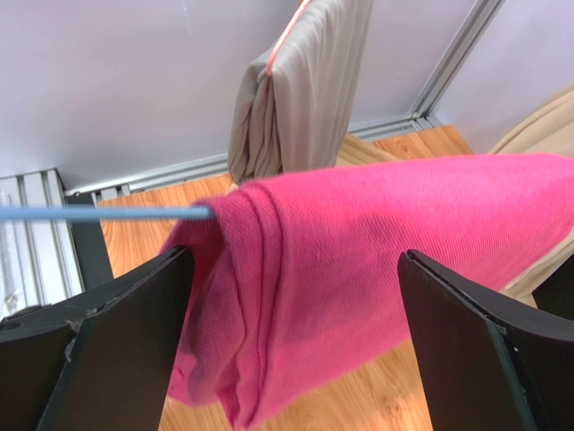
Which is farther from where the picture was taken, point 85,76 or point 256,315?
point 85,76

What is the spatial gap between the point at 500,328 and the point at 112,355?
0.084 meters

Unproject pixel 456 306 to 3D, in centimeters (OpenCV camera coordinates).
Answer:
(4.2, 2.2, 9.3)

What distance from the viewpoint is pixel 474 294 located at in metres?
0.094

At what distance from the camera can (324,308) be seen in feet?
0.496

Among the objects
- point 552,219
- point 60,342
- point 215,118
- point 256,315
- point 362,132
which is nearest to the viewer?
point 60,342

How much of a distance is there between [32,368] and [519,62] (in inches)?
31.49

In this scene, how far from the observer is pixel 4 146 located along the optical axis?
51.2 centimetres

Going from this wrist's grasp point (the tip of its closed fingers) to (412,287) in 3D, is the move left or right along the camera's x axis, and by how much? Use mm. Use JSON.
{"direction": "right", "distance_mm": 40}

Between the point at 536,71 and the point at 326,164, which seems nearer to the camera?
the point at 326,164

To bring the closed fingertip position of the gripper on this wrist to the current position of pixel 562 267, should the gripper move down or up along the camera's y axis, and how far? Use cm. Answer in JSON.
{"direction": "down", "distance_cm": 3.9}

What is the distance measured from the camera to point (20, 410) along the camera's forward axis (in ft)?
0.207

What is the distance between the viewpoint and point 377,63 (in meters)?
0.688

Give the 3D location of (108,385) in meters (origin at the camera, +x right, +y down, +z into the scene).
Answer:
(-0.040, 0.038, 0.087)

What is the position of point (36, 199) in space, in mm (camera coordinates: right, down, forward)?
(-352, -23, 547)

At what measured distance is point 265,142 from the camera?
421 millimetres

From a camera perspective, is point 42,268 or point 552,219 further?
point 42,268

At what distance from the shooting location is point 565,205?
218 mm

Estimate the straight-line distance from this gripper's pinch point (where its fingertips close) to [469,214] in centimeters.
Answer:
8.5

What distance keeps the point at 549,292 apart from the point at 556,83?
1.280ft

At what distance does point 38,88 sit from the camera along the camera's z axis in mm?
466

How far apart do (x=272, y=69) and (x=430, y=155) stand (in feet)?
1.760

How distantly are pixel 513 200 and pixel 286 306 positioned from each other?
13.1 centimetres

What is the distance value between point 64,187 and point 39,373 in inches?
24.88

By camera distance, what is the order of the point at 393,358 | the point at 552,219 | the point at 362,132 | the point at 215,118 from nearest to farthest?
1. the point at 552,219
2. the point at 393,358
3. the point at 215,118
4. the point at 362,132

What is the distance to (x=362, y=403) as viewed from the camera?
48.5 cm

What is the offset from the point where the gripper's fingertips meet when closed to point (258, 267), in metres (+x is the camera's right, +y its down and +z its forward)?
(-0.013, 0.001, -0.019)
